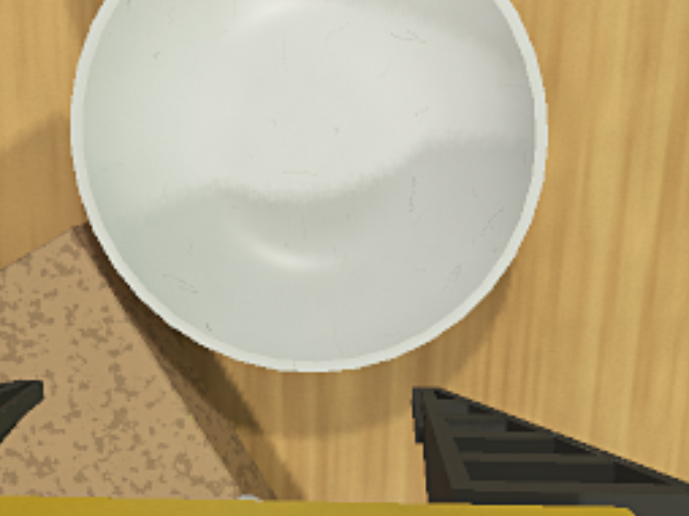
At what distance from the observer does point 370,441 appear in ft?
0.802

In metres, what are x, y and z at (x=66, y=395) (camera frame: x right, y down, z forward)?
(-0.081, 0.040, 0.220)

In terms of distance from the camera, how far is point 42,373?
0.720 feet

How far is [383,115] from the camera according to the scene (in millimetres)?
222

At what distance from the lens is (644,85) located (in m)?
0.222

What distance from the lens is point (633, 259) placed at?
23.1cm

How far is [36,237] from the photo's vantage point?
23.7 centimetres

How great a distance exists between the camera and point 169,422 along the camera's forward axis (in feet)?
0.723

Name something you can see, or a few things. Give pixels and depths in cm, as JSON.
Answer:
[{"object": "bowl", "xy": [307, 129], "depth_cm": 22.4}]

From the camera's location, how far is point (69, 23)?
0.226 m

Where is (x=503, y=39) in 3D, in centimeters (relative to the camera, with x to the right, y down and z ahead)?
(4.1, -5.6, 19.3)
